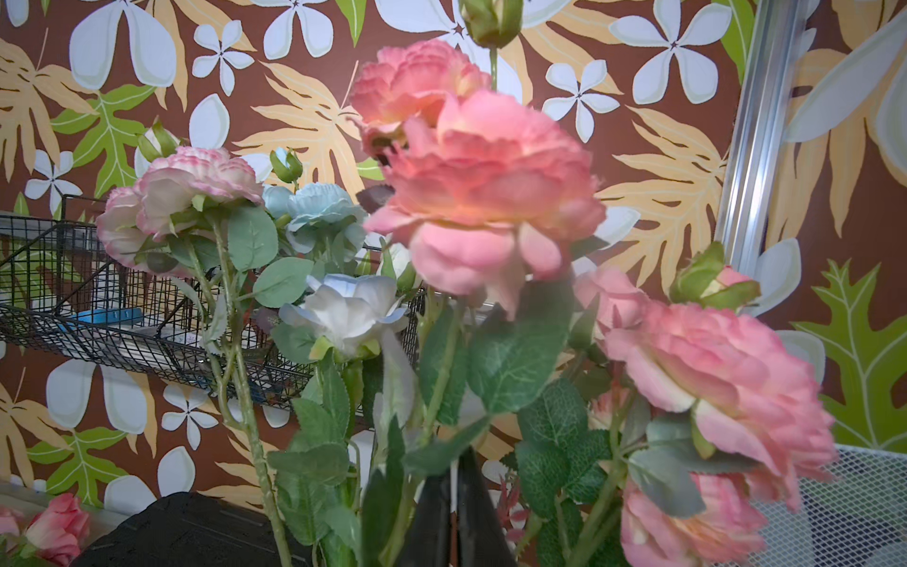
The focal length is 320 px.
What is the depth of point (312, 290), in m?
0.206
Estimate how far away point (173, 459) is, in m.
0.502
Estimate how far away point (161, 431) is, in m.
0.503
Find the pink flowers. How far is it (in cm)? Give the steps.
Pixel: (485, 196)
Edge pixels: (418, 271), (550, 119)
Apparent size = sqrt((550 - 418)**2 + (271 - 119)**2) = 201 px
Actual size ~ 4.7 cm
Distance from the camera = focal length * actual size / apparent size = 320 * 4.7 / 201 = 7.5 cm
